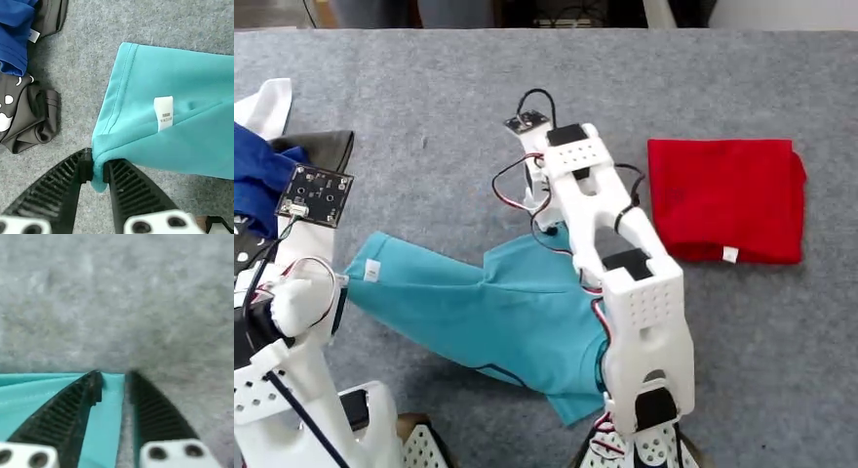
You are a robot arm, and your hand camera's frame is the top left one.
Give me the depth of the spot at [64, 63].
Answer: 26.3 cm.
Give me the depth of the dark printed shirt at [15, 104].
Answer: 23.9 cm.
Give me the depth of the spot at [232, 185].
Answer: 22.8 cm.
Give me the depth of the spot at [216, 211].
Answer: 23.0 cm.
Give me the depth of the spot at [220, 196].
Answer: 23.0 cm.
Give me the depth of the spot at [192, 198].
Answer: 23.5 cm.
